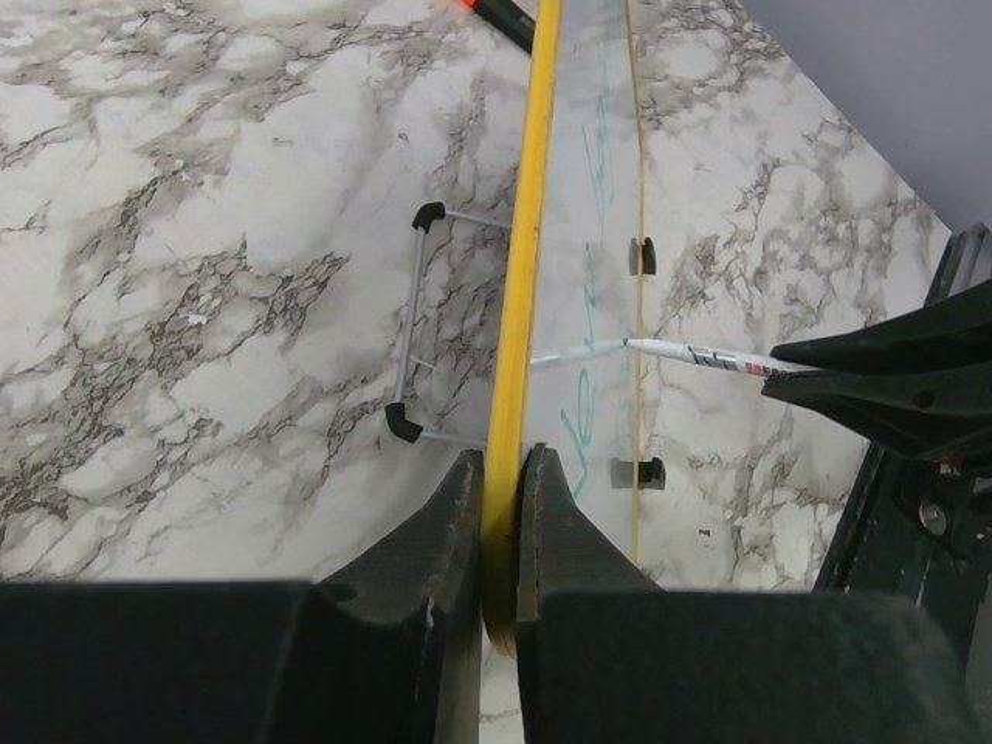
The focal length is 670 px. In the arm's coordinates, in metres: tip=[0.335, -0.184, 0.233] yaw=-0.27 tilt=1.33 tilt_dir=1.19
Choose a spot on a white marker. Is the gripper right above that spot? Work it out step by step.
White marker: at (758, 365)
Going straight down, the gripper lands at: (341, 589)
Gap right in the picture ~ 0.173 m
Gap up in the picture ~ 0.102 m
Picture right, in the arm's axes = (cos(yaw), sin(yaw)) = (cos(-0.27), sin(-0.27)) = (0.964, -0.267)
Picture up, in the arm's axes = (-sin(yaw), cos(yaw)) = (0.267, 0.964)
Move = gap right * picture right + gap up * picture up = 0.173 * (0.964, -0.267) + 0.102 * (0.267, 0.964) = (0.194, 0.052) m
Target = tip + move = (0.335, -0.184) + (0.194, 0.052) = (0.529, -0.132) m
Distance to move = sqrt(0.194**2 + 0.052**2) = 0.201 m
Lined up (within 0.02 m)? 0.201 >= 0.02, so no
